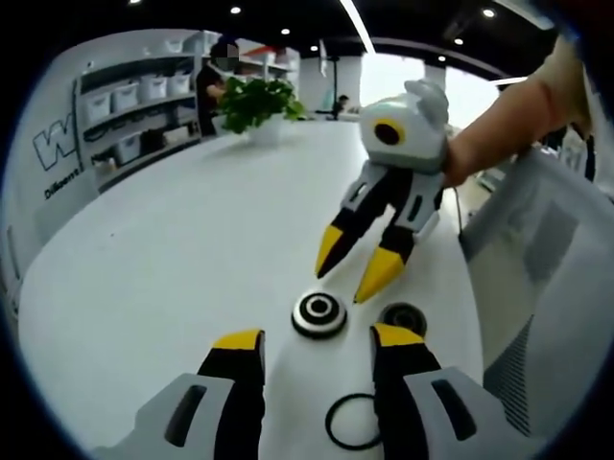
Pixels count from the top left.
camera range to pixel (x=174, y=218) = 11.8 in.
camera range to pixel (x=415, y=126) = 5.0 in.
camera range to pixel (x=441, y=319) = 6.0 in.
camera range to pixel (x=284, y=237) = 10.0 in.
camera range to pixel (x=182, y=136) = 72.9 in.
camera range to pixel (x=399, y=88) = 140.6 in.
